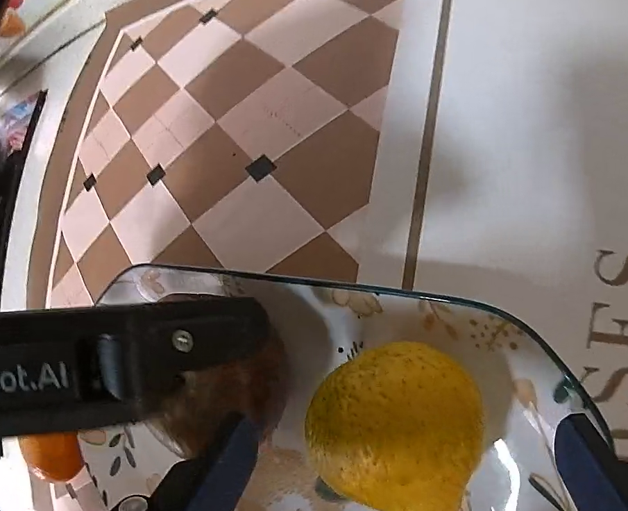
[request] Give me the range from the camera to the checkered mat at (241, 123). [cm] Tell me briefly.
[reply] Relative to the camera, the checkered mat at (241, 123) sits at a depth of 22.9 centimetres.
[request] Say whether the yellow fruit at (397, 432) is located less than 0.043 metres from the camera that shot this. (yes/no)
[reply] no
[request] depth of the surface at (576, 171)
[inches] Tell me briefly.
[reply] Relative to the camera, the surface at (576, 171) sits at a depth of 5.7 inches.
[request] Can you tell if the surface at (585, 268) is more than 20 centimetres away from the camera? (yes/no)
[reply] no
